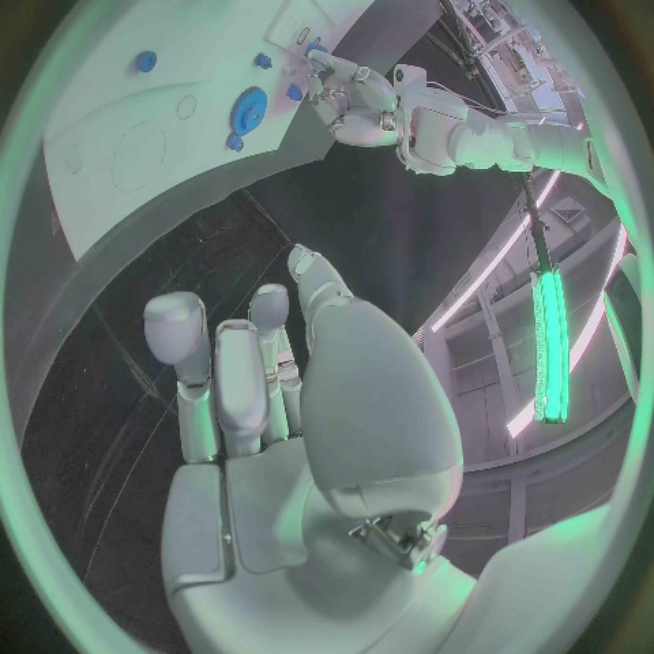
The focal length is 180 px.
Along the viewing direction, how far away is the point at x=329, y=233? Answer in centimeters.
about 97.4 cm
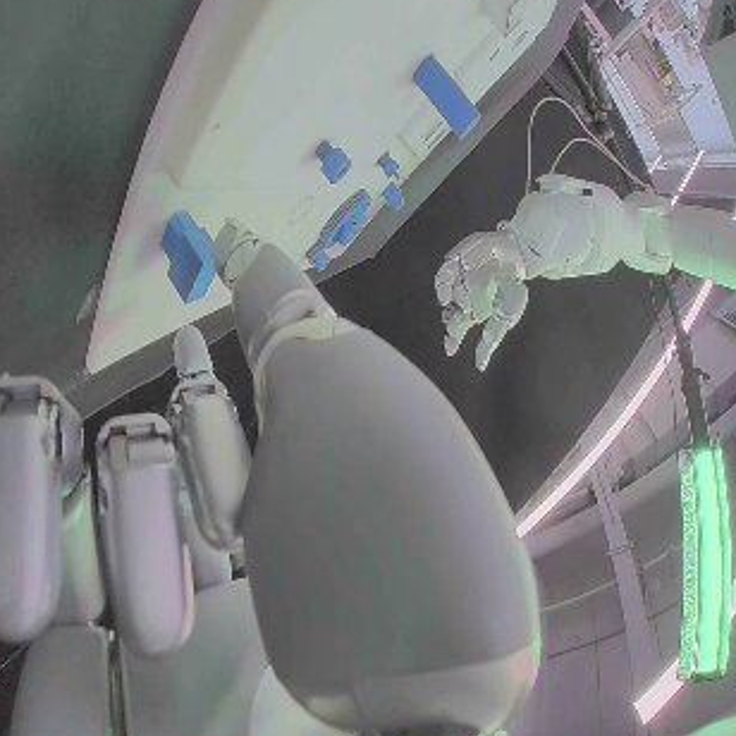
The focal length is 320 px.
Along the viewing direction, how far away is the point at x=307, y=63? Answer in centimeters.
about 8.7 cm
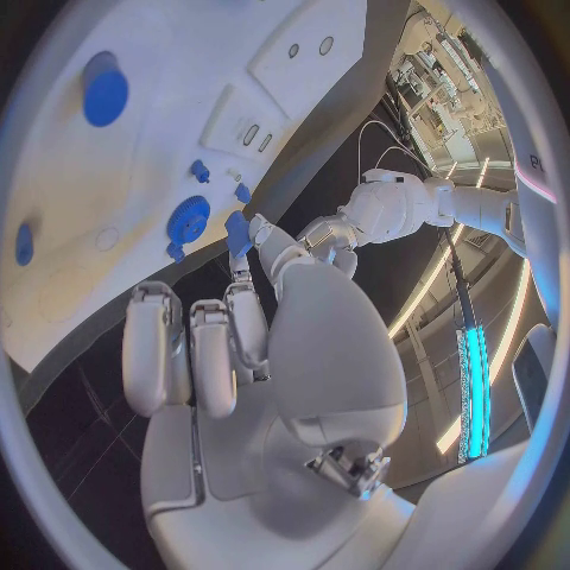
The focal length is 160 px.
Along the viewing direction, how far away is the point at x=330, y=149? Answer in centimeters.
about 46.1 cm
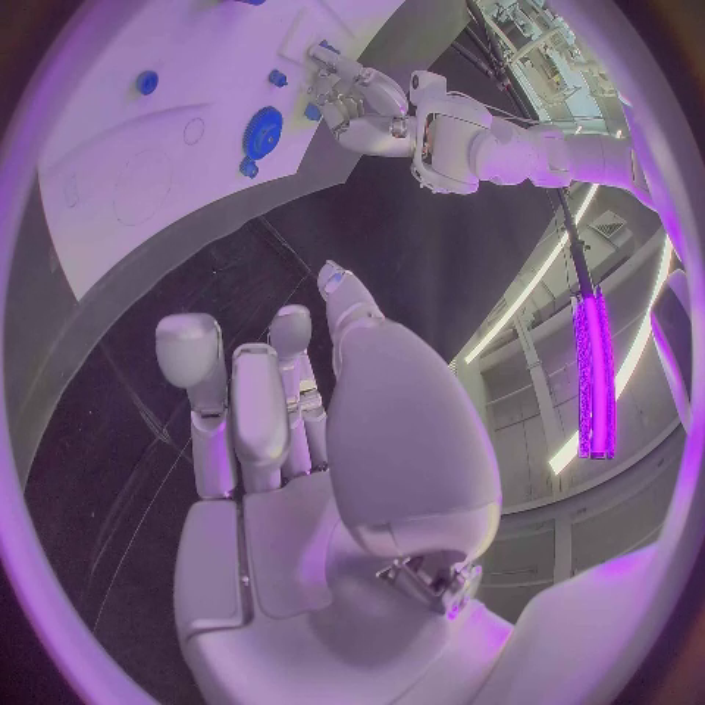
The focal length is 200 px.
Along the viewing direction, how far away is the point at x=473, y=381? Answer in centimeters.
about 216.9 cm
